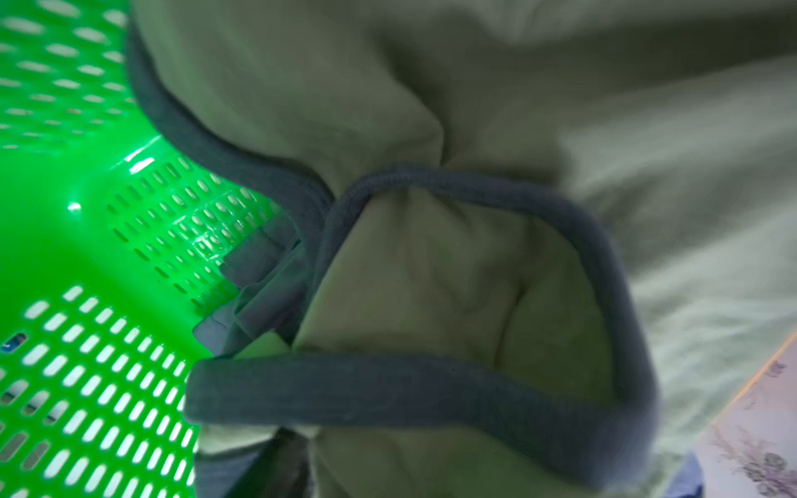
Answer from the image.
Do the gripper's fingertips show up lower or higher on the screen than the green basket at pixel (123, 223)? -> The gripper's fingertips are lower in the 2D image.
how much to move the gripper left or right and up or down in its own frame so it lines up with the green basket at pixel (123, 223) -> Move 126 millimetres left and 38 millimetres up.
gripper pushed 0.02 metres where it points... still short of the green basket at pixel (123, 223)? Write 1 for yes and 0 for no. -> 1
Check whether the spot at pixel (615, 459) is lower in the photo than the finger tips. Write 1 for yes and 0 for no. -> 1.
